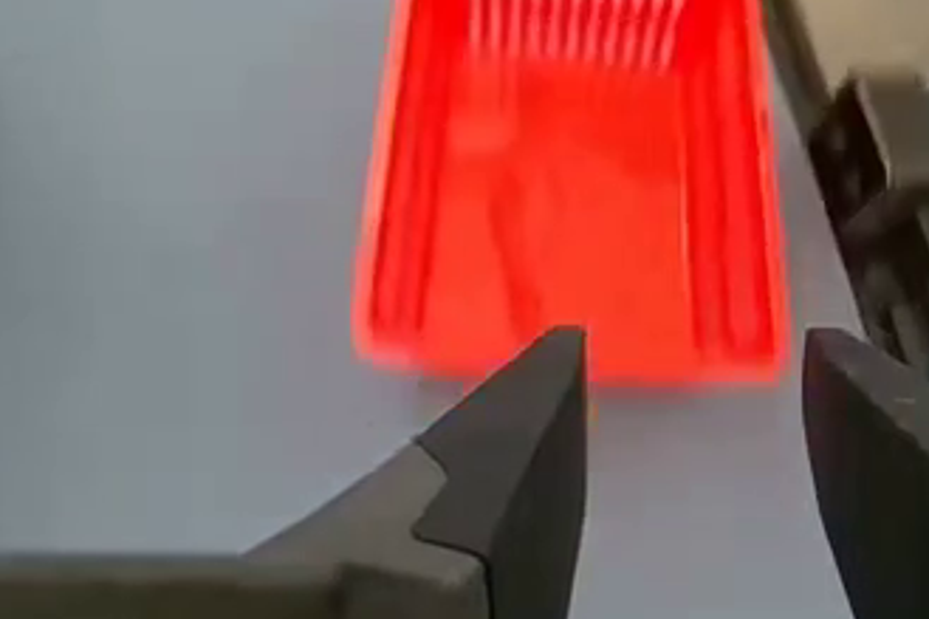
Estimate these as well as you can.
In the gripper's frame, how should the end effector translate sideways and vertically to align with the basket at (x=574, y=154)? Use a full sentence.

To line the gripper up with the basket at (x=574, y=154) in its own frame, it should move 22 mm left and 32 mm down.

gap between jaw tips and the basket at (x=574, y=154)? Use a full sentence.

Right now, the basket at (x=574, y=154) is 217 mm from the gripper tips.

